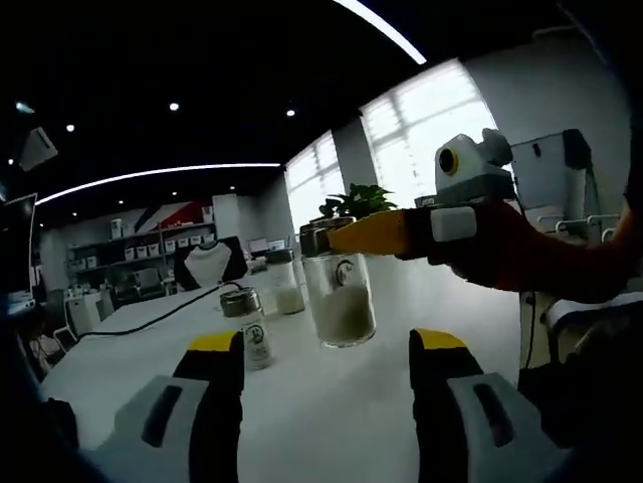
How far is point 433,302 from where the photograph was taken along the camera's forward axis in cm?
27.9

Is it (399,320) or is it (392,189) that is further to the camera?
(392,189)

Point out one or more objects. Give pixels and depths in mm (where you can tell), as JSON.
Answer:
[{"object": "white table", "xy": [322, 428]}, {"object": "small labelled bottle", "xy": [249, 329], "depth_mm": 192}]

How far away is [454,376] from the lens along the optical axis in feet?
0.206

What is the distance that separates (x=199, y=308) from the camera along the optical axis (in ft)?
1.673

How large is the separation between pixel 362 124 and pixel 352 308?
3127 millimetres

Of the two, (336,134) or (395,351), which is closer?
(395,351)

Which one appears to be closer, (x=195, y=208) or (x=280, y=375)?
(x=280, y=375)

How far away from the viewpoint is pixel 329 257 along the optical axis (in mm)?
130

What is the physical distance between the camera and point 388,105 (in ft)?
7.752

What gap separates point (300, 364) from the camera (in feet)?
0.639

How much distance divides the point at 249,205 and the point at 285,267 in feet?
17.817

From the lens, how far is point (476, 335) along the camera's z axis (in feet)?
0.516

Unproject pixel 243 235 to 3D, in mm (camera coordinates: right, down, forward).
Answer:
(-2129, -102, 5018)

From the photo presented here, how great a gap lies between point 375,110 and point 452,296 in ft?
9.843

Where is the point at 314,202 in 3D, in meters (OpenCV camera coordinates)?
(-0.248, -0.689, 3.875)

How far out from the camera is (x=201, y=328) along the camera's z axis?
1.115 ft

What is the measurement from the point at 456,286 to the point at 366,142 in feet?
9.298
